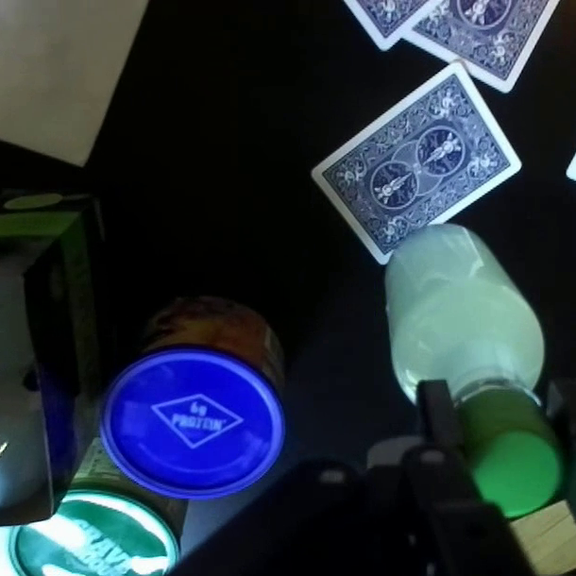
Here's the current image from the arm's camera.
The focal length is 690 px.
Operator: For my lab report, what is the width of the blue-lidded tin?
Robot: 7.9 cm.
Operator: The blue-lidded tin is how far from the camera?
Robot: 33.2 cm.
